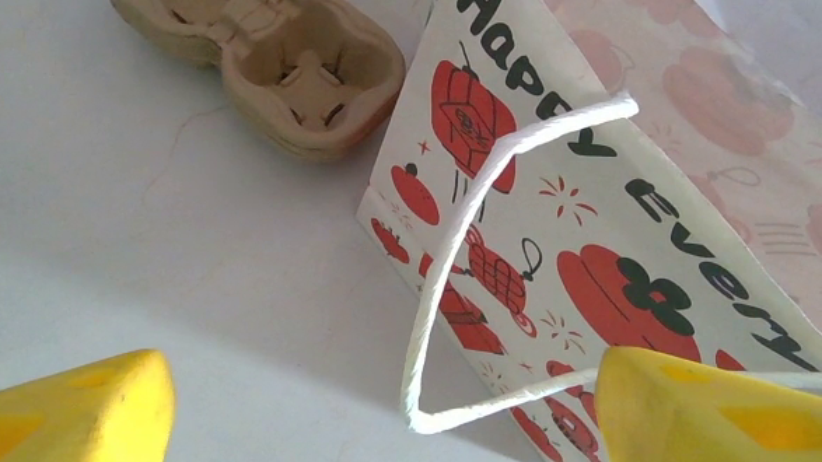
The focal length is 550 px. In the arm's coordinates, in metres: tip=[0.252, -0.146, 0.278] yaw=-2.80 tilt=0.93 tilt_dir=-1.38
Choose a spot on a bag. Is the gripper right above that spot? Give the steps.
Bag: at (649, 230)
Where the gripper would land: (296, 429)
Offset right in the image ≈ 0.086 m
Offset up in the image ≈ 0.046 m
Image right, in the arm's axes = (cos(yaw), sin(yaw)) = (cos(-2.80), sin(-2.80)) = (-0.942, -0.335)
Image up, in the arm's axes = (-sin(yaw), cos(yaw)) = (0.335, -0.942)
Move = offset right * image right + offset up * image up = 0.086 * (-0.942, -0.335) + 0.046 * (0.335, -0.942) = (-0.066, -0.072) m
New position = tip + move = (0.252, -0.146) + (-0.066, -0.072) = (0.186, -0.218) m
Length of the move = sqrt((-0.066)^2 + (-0.072)^2) = 0.098 m
Lined up (within 0.02 m)? 0.098 >= 0.02, so no
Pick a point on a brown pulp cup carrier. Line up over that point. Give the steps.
Brown pulp cup carrier: at (312, 72)
Where the gripper would land: (296, 429)
Offset right in the image ≈ -0.004 m
Offset up in the image ≈ 0.232 m
Image right, in the arm's axes = (cos(yaw), sin(yaw)) = (cos(-2.80), sin(-2.80)) = (-0.942, -0.335)
Image up, in the arm's axes = (-sin(yaw), cos(yaw)) = (0.335, -0.942)
Move = offset right * image right + offset up * image up = -0.004 * (-0.942, -0.335) + 0.232 * (0.335, -0.942) = (0.081, -0.217) m
New position = tip + move = (0.252, -0.146) + (0.081, -0.217) = (0.333, -0.363) m
Length of the move = sqrt(0.081^2 + (-0.217)^2) = 0.232 m
Lined up already (within 0.02 m)? 0.232 >= 0.02, so no
